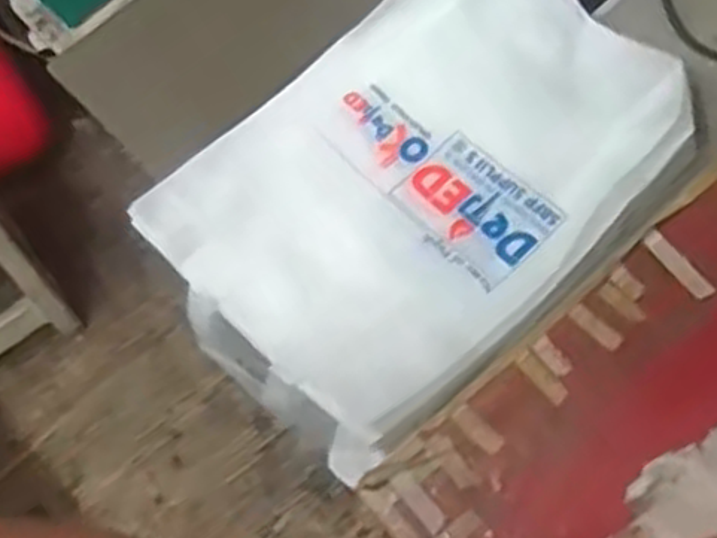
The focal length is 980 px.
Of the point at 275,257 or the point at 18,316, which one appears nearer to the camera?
the point at 275,257

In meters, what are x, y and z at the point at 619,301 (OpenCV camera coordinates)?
(0.162, 0.020, 0.602)

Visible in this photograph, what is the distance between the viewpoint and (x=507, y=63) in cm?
84.6

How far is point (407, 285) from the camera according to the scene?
781 mm

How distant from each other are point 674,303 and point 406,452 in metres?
0.19

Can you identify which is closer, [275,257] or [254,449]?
[275,257]

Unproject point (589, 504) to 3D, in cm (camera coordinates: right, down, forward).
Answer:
(12.9, 13.1, 54.1)

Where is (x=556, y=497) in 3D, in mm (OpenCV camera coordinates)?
(112, 129, 549)

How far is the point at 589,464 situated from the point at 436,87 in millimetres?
406

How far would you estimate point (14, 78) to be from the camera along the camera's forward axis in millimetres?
1621

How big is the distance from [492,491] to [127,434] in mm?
1120

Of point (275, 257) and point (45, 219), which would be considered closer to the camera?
point (275, 257)

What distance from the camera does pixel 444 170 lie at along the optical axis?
0.82m

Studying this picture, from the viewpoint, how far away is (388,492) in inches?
22.25

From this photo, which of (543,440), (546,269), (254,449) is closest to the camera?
(543,440)

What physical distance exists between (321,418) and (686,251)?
0.99 meters

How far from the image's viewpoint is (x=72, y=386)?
1.62m

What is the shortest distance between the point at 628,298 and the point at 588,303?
0.03 metres

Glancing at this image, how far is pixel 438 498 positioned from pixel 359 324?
0.23m

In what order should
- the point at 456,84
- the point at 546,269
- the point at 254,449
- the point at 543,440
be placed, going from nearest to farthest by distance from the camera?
the point at 543,440 → the point at 546,269 → the point at 456,84 → the point at 254,449

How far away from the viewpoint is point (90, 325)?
5.330ft

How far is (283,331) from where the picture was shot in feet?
2.55

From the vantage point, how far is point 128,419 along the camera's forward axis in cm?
158.2
